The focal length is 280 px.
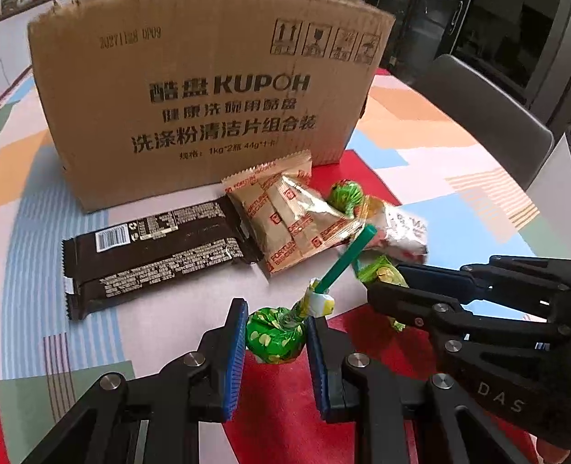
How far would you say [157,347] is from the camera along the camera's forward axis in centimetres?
13.1

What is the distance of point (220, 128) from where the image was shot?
0.563ft

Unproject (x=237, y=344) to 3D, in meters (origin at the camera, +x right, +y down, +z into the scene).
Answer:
(-0.016, 0.038, 0.088)

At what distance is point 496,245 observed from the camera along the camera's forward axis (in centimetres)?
23.6

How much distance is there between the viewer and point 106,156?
146 millimetres

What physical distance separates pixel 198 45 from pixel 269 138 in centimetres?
9.0

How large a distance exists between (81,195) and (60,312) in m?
0.08

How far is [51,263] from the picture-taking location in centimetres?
14.4

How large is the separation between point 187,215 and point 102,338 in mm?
94

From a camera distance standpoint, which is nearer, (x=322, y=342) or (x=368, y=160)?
(x=322, y=342)

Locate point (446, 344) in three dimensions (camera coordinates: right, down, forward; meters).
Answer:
(0.060, 0.041, 0.086)

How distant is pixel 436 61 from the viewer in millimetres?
527

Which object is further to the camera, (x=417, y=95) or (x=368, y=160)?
(x=417, y=95)

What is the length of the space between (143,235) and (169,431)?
0.13 meters

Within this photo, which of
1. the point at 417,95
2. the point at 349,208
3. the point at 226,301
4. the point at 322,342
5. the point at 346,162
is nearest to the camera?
the point at 322,342

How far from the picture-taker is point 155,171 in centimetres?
17.6

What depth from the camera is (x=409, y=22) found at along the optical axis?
1.19 metres

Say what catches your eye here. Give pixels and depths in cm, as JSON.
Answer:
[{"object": "crinkly foil-wrapped green lollipop", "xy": [274, 334], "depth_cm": 10.0}]
